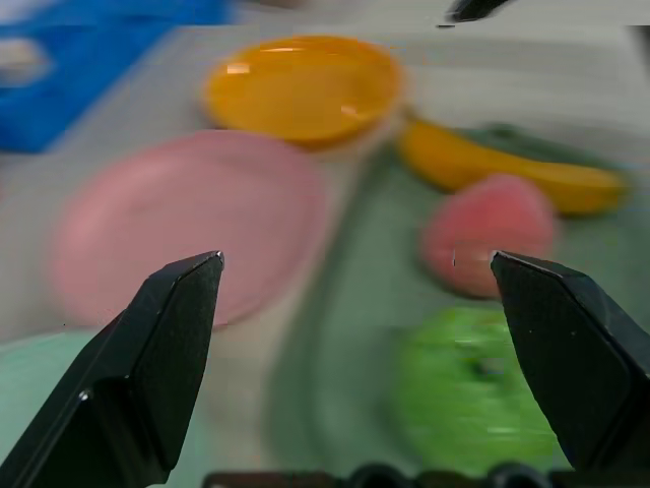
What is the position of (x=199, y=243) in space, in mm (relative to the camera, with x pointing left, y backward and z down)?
(89, -286, -1)

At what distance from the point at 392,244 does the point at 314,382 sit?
0.108 metres

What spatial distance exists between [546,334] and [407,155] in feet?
0.820

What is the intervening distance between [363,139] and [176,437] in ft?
1.050

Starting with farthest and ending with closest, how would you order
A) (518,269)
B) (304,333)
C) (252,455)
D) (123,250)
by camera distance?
(123,250) > (304,333) > (252,455) > (518,269)

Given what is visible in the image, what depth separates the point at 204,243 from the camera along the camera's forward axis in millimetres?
286

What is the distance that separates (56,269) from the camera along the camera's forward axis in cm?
26.1

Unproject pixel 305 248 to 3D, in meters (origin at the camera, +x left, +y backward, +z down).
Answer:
(0.013, -0.269, 0.002)

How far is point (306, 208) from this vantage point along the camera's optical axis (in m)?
0.292

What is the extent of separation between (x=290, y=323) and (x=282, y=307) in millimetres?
13

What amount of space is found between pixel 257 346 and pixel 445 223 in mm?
129

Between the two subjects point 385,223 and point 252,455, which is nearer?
point 252,455

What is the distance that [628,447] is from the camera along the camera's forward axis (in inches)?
2.40

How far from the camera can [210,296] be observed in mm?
94

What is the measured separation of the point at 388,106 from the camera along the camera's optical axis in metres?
0.368

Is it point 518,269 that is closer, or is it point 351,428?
point 518,269

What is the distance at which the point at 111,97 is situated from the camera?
0.452 meters

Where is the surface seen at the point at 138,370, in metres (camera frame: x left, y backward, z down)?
(0.028, -0.060, 0.019)

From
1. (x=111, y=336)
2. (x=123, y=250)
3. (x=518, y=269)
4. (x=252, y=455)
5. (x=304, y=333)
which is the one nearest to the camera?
(x=111, y=336)

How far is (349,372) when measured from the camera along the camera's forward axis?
21.6cm

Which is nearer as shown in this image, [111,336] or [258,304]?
[111,336]

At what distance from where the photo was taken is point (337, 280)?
0.257 meters

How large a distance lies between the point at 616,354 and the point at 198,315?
7.6cm
